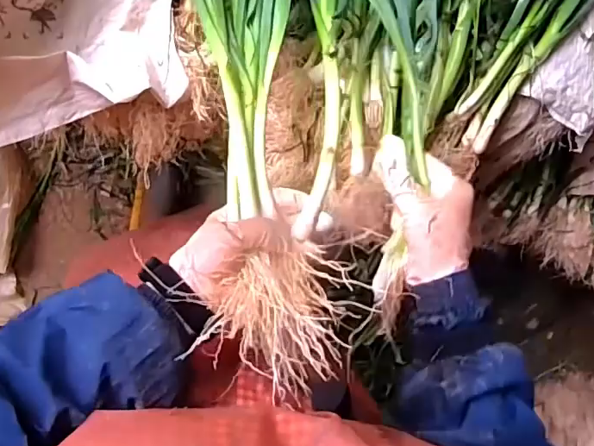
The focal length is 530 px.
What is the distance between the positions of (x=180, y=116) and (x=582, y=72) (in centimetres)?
52.5

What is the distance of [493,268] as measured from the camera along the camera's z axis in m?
1.45

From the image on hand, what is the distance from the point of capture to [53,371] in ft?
0.99

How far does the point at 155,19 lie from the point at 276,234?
1.056ft

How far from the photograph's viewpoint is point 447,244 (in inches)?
15.42

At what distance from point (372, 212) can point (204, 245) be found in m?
0.18

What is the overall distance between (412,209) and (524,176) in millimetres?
526

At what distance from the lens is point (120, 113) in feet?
2.06

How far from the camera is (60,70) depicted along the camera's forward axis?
1.790 feet

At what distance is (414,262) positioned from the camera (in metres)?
0.41

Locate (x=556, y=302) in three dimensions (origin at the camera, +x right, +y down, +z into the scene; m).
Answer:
(0.816, 0.292, 1.550)

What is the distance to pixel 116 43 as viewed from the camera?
0.57 meters

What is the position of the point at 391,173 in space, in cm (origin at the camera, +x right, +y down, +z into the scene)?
(7.4, -3.8, 40.9)

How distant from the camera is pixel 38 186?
1.14 m

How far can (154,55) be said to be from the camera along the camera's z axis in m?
0.58

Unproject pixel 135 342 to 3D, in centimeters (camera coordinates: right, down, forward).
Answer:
(-10.4, 8.2, 33.1)
